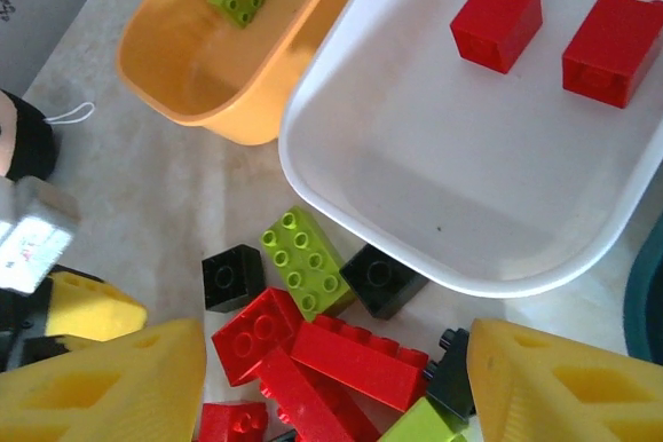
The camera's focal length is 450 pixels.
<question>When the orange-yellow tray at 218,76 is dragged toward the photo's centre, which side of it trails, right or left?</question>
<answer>left</answer>
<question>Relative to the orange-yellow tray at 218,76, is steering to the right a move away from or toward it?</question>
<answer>away from</answer>
